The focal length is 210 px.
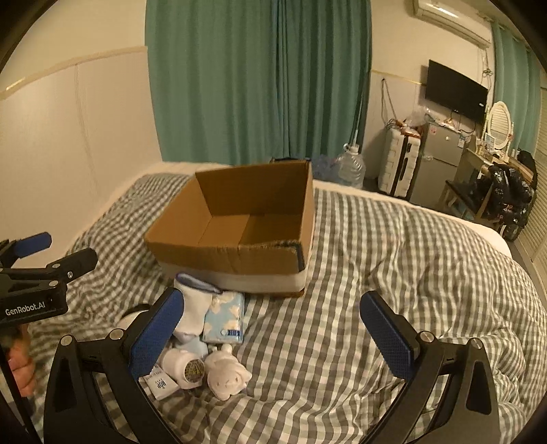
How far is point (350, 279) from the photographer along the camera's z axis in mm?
309

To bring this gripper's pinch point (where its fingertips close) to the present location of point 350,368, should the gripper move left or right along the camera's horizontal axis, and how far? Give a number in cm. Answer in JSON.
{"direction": "right", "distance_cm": 9.3}

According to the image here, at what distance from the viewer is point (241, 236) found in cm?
40.6

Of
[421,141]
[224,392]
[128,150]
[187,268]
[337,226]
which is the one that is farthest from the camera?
[421,141]

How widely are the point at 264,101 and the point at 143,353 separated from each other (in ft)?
5.616

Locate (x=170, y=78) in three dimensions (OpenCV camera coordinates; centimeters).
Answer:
(-45.2, -66.2, 66.8)

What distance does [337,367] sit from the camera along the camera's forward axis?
20.6 cm

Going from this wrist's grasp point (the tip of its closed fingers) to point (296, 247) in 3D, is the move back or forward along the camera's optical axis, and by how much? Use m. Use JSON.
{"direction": "forward", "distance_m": 0.086}

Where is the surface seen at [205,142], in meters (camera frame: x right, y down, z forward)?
(-0.380, -0.486, 1.077)

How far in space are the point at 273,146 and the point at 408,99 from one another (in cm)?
146.8

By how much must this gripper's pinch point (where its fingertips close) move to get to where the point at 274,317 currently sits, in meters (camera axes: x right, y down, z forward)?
(0.000, 0.086, 0.142)

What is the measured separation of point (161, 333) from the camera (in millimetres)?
75

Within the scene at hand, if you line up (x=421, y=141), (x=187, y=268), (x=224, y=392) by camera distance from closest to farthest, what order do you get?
(x=224, y=392) < (x=187, y=268) < (x=421, y=141)

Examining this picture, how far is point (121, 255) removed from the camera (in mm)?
376

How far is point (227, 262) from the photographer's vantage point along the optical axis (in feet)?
0.832

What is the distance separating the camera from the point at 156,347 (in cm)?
6.9

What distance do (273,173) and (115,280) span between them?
0.385m

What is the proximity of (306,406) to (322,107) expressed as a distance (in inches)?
81.86

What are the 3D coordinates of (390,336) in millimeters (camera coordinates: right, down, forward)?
(49, 45, 70)

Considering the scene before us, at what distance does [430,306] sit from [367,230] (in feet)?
0.619

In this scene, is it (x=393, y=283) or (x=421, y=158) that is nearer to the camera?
(x=393, y=283)

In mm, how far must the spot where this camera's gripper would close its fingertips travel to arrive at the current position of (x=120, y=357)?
98

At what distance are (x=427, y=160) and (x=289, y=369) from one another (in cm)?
189.4

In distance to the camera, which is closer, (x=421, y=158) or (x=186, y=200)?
(x=186, y=200)

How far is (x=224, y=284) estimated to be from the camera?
28.9cm

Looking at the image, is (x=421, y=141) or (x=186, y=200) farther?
(x=421, y=141)

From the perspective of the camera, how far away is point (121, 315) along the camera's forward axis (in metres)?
0.277
